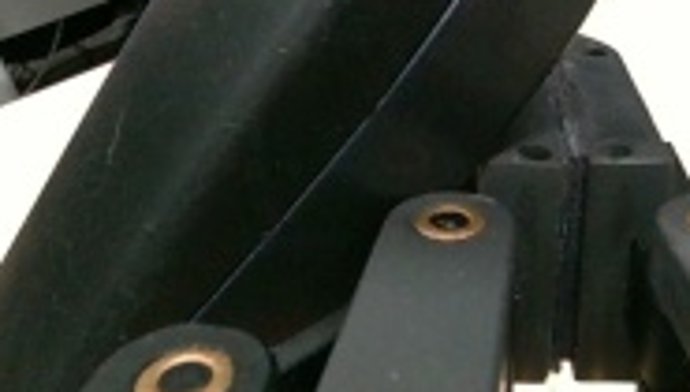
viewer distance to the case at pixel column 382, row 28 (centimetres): 7.8
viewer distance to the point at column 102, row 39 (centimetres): 198.7
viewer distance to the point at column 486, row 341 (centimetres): 6.2
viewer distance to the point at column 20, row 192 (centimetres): 41.1
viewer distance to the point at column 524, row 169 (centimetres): 8.3
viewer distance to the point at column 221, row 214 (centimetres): 8.2
